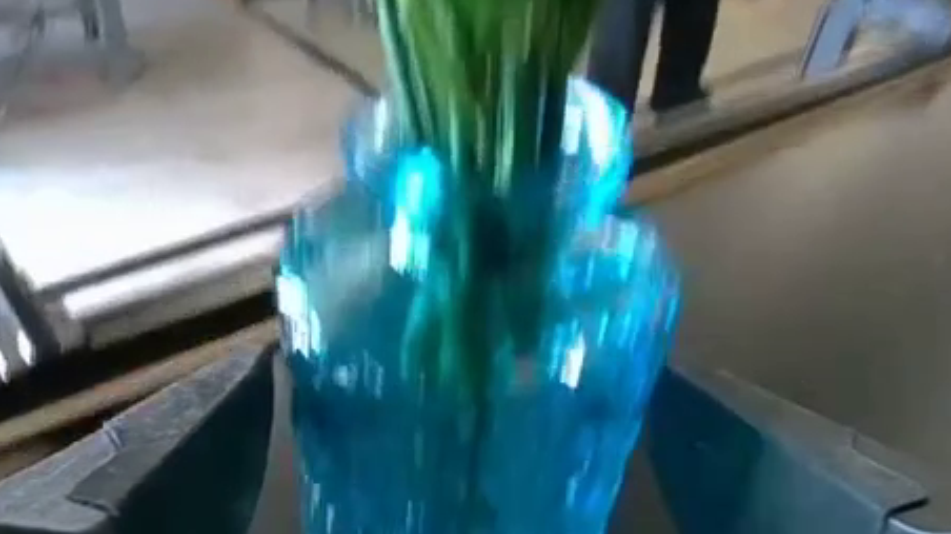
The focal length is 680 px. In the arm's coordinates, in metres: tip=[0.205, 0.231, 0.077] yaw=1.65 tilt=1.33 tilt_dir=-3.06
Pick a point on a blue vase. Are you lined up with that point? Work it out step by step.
Blue vase: at (472, 383)
Going straight down, the gripper lands: below the picture
Offset right in the picture ≈ -0.002 m
Offset up in the picture ≈ -0.020 m (as if seen from straight overhead; perspective puts the point's pixel above the landing spot)
Picture right, in the arm's axes = (cos(yaw), sin(yaw)) = (cos(1.65), sin(1.65)) = (-0.079, 0.997)
Picture up, in the arm's axes = (-sin(yaw), cos(yaw)) = (-0.997, -0.079)
Move = offset right × picture right + offset up × picture up = -0.002 × (-0.079, 0.997) + (-0.020) × (-0.997, -0.079) = (0.020, 0.000) m
New position = tip + move = (0.205, 0.231) + (0.020, 0.000) = (0.225, 0.231) m
Length of the move = √(0.020² + 0.000²) = 0.02000 m
Lined up (within 0.02 m)? 0.02000 ≥ 0.02, so no
